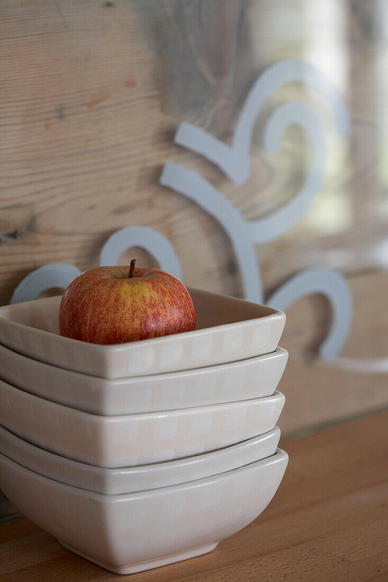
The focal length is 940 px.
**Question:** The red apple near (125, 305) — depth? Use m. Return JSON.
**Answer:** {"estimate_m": 0.507}

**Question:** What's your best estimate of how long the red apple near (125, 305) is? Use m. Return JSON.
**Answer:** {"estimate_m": 0.073}

